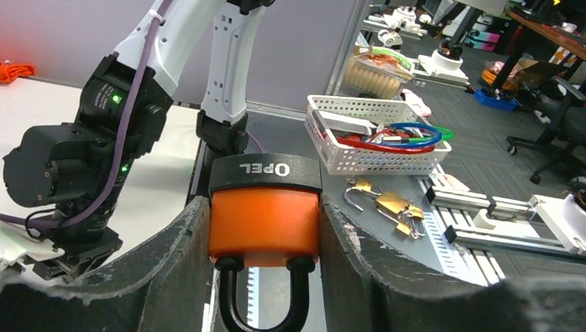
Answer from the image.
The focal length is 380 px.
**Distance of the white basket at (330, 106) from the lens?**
946 mm

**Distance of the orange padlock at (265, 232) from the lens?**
136 mm

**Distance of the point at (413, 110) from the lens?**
1004 mm

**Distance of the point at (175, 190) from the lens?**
673 mm

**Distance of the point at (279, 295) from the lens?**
563 mm

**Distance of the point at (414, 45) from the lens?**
1470 mm

